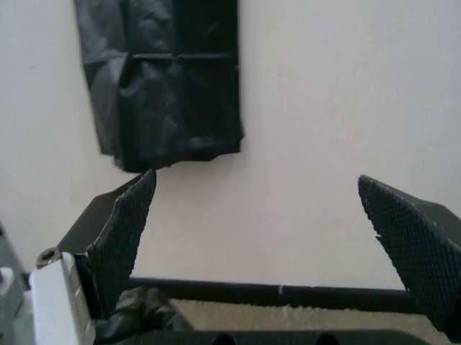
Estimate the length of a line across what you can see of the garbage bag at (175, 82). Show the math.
True size ~ 26.5 cm
Opposite edges: (88, 86), (238, 80)
Size in the image = sqrt((238 - 88)**2 + (86 - 80)**2) = 150 px
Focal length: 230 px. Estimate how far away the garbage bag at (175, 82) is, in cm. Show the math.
Depth = focal length * true size / size in the image = 230 * 26.5 / 150 = 40.6 cm
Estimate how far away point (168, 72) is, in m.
0.384
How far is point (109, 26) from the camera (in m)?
0.364
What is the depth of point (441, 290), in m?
0.076
